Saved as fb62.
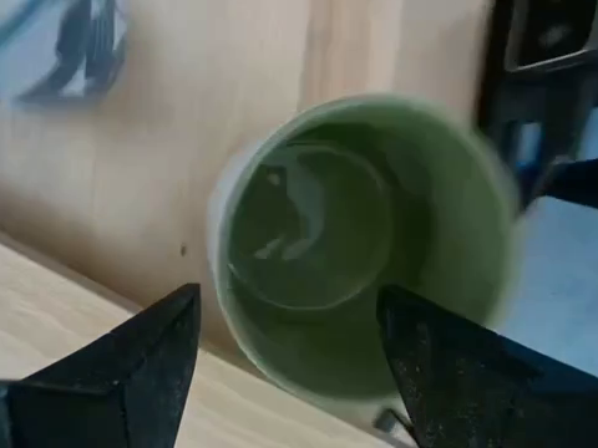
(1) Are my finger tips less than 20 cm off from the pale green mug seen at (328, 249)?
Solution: yes
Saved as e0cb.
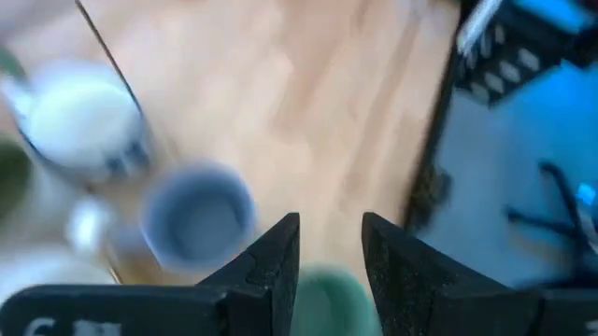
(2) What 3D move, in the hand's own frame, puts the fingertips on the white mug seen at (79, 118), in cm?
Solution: 20.0 cm left, 1.1 cm up and 15.8 cm forward in the hand's frame.
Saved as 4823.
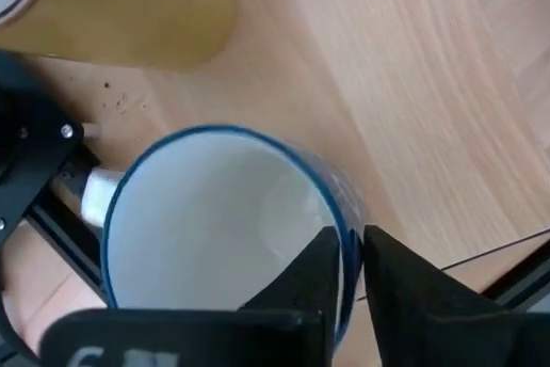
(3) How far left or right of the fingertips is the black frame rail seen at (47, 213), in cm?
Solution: From here, 24.4 cm left.
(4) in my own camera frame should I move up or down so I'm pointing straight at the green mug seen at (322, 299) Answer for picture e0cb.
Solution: I'd say down.
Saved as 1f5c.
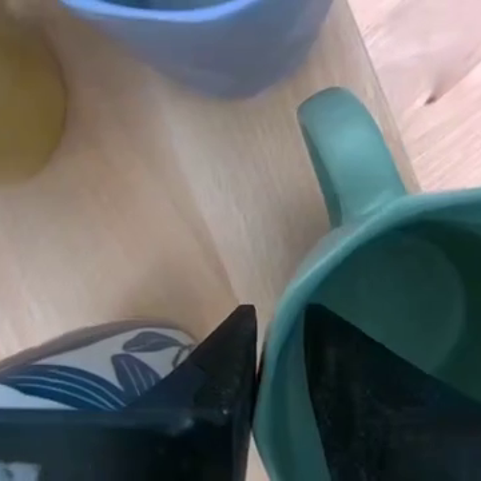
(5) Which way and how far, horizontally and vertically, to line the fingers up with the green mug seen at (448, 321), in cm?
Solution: The offset is 6.9 cm right and 2.7 cm down.
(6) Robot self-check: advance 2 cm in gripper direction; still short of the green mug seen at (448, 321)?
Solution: yes
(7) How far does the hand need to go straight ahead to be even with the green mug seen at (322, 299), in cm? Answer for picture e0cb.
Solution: The green mug seen at (322, 299) is 18.3 cm ahead.
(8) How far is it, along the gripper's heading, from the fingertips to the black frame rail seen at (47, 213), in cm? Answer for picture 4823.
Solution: 17.0 cm.
